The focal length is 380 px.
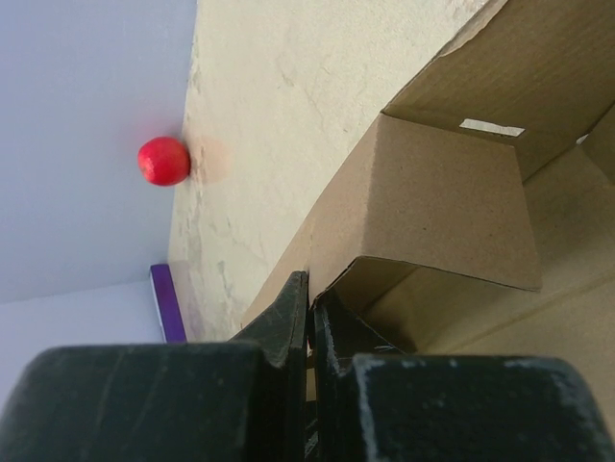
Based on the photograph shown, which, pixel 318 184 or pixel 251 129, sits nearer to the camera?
pixel 318 184

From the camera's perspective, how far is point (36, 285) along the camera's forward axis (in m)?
0.751

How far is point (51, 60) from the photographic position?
1.512ft

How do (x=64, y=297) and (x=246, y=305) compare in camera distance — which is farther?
(x=64, y=297)

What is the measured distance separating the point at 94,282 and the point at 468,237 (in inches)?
35.59

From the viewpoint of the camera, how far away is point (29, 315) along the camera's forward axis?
76.2 centimetres

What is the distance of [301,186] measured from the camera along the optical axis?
0.326 metres

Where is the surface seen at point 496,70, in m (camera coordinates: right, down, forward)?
(0.048, -0.044, 0.100)

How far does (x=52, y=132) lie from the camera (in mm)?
529

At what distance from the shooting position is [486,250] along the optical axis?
9.3 centimetres

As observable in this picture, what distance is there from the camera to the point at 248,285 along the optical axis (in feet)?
1.511

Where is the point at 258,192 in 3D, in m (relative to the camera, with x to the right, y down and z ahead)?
(-0.059, -0.047, 0.400)

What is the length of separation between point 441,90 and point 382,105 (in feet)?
0.437

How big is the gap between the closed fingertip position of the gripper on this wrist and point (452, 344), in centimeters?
10.2

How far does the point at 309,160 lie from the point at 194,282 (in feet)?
1.480

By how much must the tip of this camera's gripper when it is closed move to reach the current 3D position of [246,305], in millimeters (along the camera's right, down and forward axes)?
(-85, 69, 327)

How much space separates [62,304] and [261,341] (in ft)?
2.946

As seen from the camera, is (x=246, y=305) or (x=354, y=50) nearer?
(x=354, y=50)

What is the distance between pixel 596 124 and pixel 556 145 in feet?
0.046

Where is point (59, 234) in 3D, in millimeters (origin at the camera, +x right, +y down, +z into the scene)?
(-462, -4, 675)

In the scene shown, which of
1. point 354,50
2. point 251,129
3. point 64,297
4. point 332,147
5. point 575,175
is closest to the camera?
point 575,175

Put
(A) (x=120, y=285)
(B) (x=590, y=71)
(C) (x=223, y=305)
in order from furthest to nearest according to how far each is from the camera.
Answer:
(A) (x=120, y=285)
(C) (x=223, y=305)
(B) (x=590, y=71)

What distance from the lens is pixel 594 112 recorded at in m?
0.126

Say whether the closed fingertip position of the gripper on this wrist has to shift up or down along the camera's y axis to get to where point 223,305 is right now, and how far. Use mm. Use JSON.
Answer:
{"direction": "down", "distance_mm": 83}

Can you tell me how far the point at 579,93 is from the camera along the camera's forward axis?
4.48 inches

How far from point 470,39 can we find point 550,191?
91 millimetres

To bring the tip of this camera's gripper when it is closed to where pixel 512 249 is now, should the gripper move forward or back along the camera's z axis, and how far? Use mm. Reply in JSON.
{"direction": "back", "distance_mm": 55}
